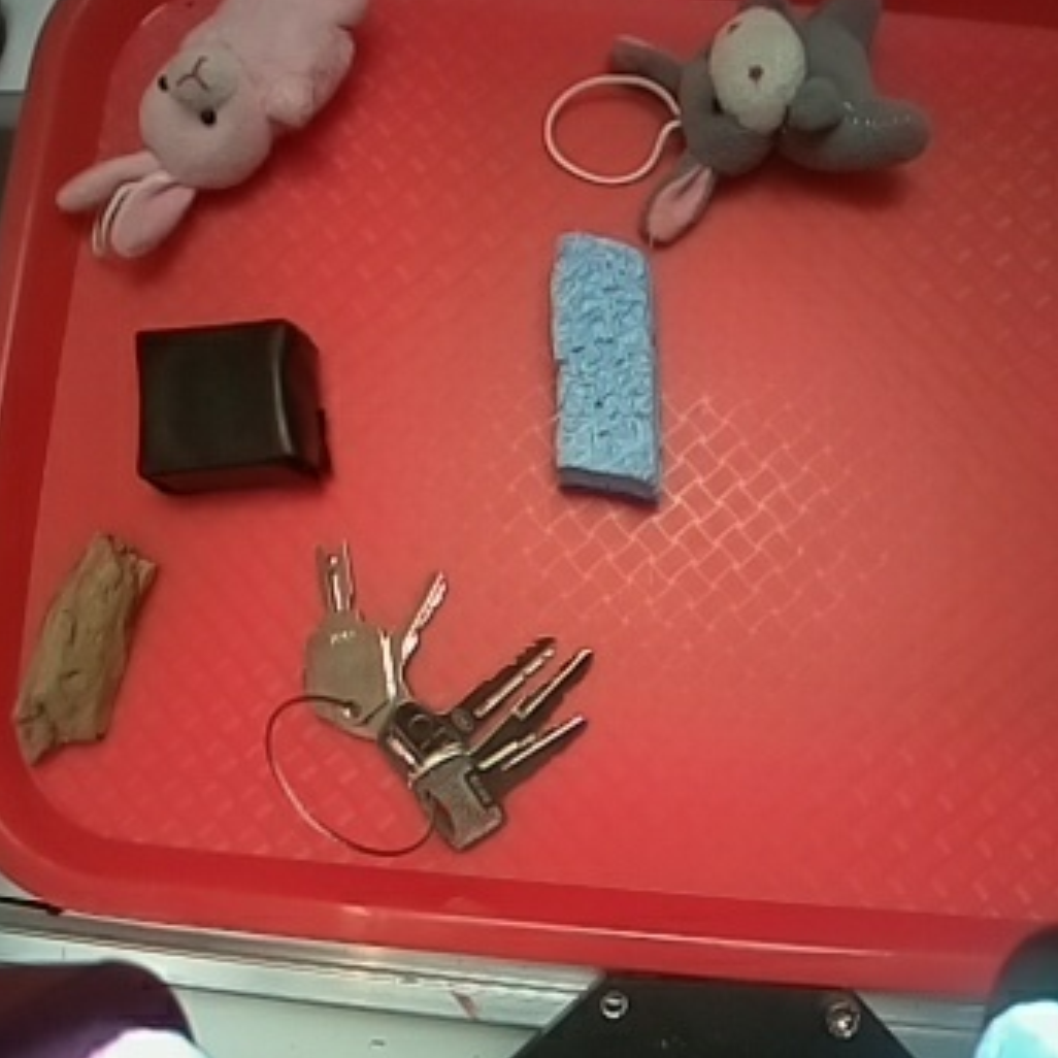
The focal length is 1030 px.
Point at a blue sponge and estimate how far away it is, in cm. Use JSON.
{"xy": [607, 366], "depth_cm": 29.6}
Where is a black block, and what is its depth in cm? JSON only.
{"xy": [233, 406], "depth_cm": 29.5}
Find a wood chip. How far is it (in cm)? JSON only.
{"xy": [91, 648], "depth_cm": 30.3}
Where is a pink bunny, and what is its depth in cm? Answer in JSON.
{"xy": [227, 72], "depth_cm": 28.7}
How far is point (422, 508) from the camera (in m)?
0.308
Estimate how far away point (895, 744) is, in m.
0.301
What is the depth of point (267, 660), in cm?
30.7
